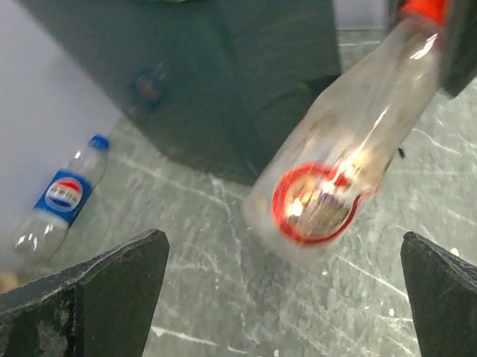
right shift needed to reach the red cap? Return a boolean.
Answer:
True
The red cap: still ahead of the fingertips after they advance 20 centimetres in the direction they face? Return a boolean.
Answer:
False
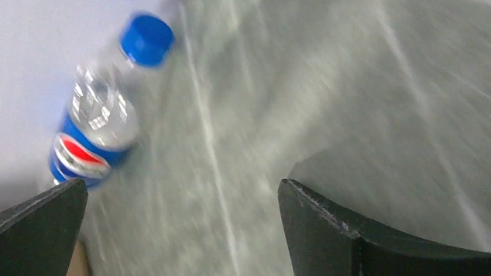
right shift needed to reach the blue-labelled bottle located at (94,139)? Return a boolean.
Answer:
False
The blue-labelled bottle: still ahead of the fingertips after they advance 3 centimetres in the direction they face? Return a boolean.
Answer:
True
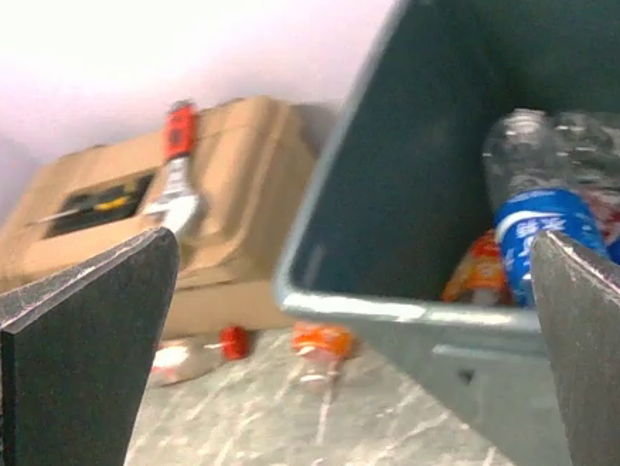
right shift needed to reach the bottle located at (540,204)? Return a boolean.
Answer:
True
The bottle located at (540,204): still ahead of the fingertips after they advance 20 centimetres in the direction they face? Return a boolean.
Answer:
False
